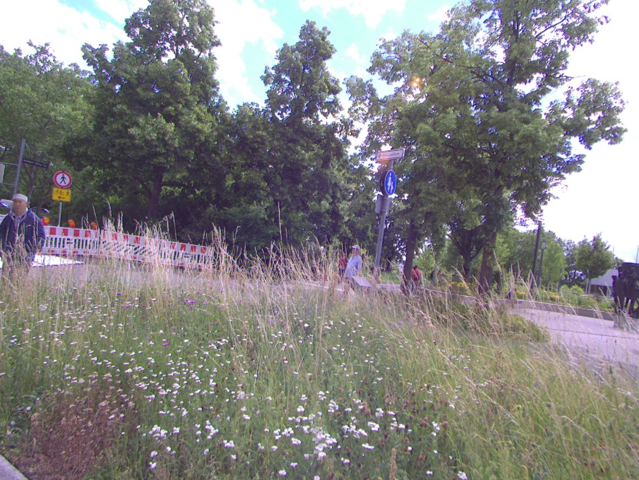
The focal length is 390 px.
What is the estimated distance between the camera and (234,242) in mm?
17954

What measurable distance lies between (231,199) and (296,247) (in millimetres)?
3573

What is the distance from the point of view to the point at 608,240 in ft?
102

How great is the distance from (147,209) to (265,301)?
15745 mm

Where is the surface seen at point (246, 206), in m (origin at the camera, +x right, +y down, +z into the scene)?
(-3.32, -1.45, 18.05)

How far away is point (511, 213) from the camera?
11.7 m

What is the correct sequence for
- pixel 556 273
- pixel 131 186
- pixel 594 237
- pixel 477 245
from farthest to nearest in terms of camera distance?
1. pixel 556 273
2. pixel 594 237
3. pixel 477 245
4. pixel 131 186

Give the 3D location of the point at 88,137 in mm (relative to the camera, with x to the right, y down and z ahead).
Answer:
(-9331, -3960, 16222)

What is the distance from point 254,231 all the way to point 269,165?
136 inches

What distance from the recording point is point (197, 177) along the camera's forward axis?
17250mm

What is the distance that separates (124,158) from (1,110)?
21.0m

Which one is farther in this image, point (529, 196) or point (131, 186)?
point (131, 186)

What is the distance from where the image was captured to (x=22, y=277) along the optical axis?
4147 millimetres

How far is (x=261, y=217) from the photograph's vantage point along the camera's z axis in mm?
15799

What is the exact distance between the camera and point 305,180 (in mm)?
21381

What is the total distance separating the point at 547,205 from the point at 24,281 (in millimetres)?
13621

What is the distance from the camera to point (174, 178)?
15.5 metres

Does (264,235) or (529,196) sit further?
(264,235)

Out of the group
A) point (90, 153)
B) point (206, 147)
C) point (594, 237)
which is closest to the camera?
point (90, 153)

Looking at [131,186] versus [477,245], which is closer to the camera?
[131,186]

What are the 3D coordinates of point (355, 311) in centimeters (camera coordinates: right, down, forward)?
(49, 94, 538)

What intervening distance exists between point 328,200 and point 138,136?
8.15 meters

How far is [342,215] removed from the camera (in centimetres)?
2019
